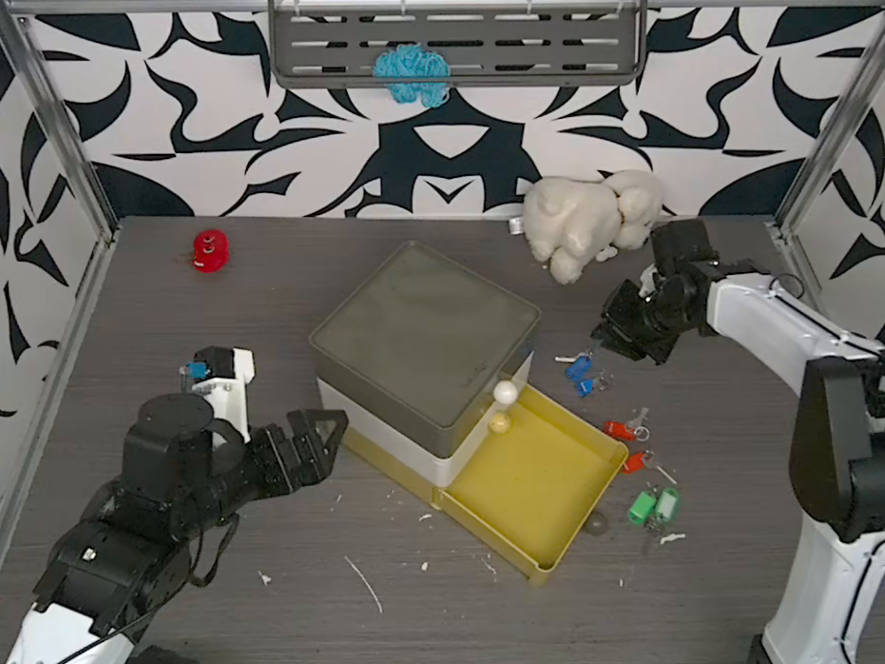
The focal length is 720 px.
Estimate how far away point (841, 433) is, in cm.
53.1
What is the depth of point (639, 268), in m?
1.175
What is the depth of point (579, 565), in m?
0.871
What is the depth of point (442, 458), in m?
0.802
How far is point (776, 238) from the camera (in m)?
1.250
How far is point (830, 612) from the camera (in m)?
0.601
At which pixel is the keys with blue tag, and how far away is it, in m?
(578, 366), 1.049 m
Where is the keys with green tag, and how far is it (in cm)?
(644, 502), 91.4 cm
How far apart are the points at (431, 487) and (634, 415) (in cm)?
32.0
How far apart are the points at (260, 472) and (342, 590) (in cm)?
28.3
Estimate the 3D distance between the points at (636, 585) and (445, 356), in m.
0.364
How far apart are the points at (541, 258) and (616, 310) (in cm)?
28.8
